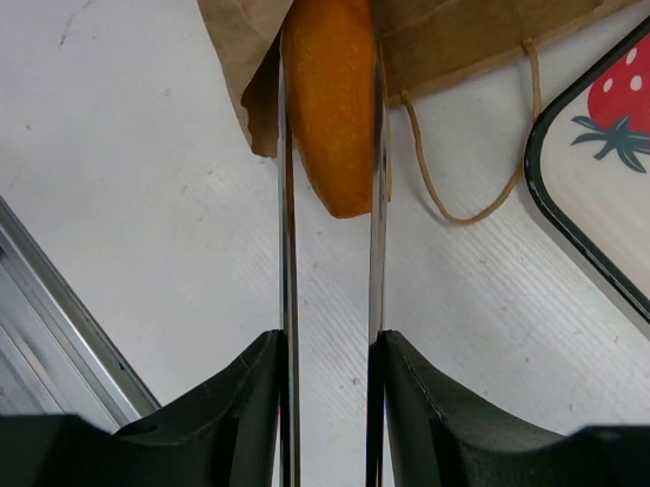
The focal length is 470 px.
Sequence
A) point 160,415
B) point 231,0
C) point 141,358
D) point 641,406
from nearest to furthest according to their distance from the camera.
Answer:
1. point 160,415
2. point 231,0
3. point 641,406
4. point 141,358

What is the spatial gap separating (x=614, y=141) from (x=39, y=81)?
390 millimetres

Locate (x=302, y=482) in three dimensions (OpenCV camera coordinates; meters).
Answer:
(-0.015, 0.152, 0.286)

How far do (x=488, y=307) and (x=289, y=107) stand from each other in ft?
0.537

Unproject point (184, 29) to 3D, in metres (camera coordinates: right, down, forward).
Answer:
(-0.097, -0.147, 0.324)

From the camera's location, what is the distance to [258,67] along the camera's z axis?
0.189m

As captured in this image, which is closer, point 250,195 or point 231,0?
point 231,0

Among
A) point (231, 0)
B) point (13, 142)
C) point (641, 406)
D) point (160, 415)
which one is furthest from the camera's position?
point (13, 142)

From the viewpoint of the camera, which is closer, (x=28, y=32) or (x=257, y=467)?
(x=257, y=467)

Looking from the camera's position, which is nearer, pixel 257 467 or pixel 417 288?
pixel 257 467

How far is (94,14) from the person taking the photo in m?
0.342

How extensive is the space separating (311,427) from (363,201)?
0.547 feet

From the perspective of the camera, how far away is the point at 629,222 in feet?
0.821

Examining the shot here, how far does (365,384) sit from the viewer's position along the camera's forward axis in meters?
0.281

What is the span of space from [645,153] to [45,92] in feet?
1.315

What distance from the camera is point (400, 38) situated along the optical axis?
0.918ft

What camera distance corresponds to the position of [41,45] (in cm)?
35.2

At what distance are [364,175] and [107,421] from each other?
0.261 m

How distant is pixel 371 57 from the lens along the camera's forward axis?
18.5 cm

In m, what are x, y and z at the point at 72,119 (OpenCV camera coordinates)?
(-0.184, -0.090, 0.342)

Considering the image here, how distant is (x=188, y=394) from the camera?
9.0cm

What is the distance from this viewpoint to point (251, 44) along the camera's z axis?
0.600ft

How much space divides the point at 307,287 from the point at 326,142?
131mm
